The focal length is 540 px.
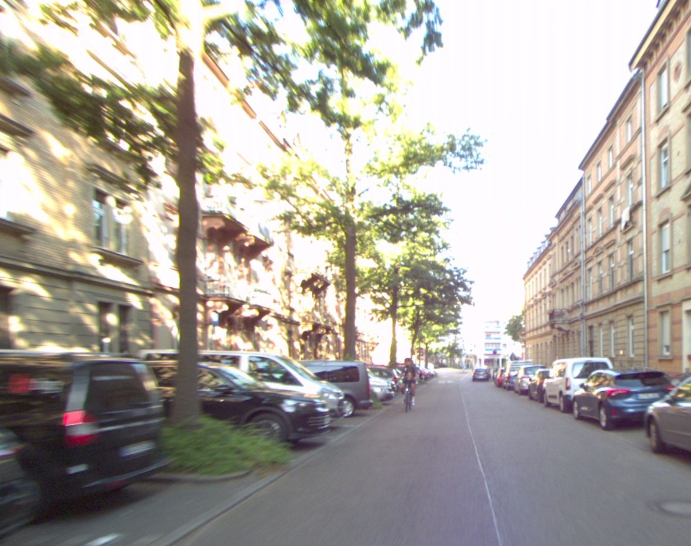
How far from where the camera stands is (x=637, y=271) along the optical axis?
23.4 meters

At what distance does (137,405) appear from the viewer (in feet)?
22.3

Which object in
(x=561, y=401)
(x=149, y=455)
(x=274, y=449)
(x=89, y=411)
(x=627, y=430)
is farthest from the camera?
(x=561, y=401)

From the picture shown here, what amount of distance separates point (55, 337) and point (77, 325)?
786mm

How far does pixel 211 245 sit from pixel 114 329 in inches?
336

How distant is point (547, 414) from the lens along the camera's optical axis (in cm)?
1663

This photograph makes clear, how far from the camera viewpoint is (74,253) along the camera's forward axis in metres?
18.2

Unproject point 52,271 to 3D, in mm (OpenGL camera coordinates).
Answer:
(-7542, -192, -17157)

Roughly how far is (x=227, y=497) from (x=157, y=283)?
52.4 ft

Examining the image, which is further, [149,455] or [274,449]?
[274,449]

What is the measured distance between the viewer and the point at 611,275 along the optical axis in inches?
1121

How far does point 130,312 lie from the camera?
67.3ft

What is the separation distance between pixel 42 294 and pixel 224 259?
38.8ft

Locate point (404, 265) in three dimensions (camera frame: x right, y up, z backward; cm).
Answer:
(393, 41, -3348)

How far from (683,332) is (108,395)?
19215mm

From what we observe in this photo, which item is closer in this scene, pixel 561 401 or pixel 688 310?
pixel 561 401

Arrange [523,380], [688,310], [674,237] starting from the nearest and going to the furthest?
[688,310] → [674,237] → [523,380]

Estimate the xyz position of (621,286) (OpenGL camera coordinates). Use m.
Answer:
(14.02, -0.49, -25.10)

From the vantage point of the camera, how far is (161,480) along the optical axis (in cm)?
692

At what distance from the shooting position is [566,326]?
38.2 m

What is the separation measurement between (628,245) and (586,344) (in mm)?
10256

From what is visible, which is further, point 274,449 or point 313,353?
point 313,353

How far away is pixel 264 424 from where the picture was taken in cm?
995
